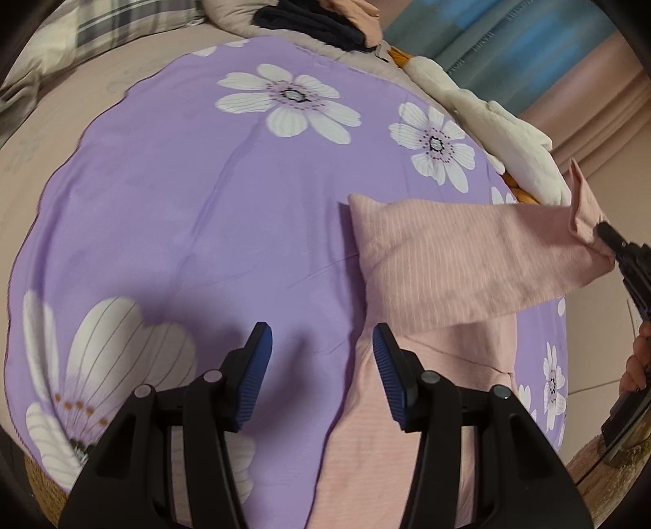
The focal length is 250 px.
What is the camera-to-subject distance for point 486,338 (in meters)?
0.298

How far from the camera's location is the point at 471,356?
266 mm

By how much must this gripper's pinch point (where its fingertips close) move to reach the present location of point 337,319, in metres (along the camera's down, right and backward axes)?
(0.010, 0.010, -0.076)

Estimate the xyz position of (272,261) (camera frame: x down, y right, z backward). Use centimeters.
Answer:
(-0.3, -4.4, -20.0)

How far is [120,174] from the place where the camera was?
15.5 centimetres

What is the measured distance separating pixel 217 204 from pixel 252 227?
0.125ft

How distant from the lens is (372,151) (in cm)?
36.5

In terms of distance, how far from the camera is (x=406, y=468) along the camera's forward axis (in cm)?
16.2

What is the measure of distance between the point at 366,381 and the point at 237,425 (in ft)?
0.476

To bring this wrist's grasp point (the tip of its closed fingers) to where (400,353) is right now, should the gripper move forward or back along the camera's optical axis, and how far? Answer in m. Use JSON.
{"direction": "back", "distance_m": 0.038}

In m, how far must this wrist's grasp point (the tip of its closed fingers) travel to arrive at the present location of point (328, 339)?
0.068

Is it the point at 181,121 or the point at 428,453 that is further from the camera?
the point at 181,121

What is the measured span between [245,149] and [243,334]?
190 millimetres

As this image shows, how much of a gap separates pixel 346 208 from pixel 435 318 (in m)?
0.151

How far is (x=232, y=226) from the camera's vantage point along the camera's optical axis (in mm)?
195

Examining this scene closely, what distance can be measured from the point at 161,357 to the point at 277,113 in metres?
0.317

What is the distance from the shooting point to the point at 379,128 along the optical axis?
42.1 centimetres

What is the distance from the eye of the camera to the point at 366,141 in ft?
1.218

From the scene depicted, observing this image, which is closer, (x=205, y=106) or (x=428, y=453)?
(x=428, y=453)

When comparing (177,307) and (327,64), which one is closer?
(177,307)

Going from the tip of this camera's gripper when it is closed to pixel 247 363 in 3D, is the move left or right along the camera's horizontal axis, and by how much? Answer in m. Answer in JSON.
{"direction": "left", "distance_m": 0.029}

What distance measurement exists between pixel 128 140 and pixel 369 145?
1.123 ft

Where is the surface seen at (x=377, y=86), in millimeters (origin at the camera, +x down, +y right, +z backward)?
(-401, 114, -445)

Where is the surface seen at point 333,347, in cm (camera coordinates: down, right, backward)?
(6.5, 0.6, -19.3)

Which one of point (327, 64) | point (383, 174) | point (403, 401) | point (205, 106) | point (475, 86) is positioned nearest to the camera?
point (403, 401)

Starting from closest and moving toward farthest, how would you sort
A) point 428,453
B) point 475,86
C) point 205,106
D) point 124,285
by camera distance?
point 428,453 < point 124,285 < point 205,106 < point 475,86

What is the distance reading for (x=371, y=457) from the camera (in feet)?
0.513
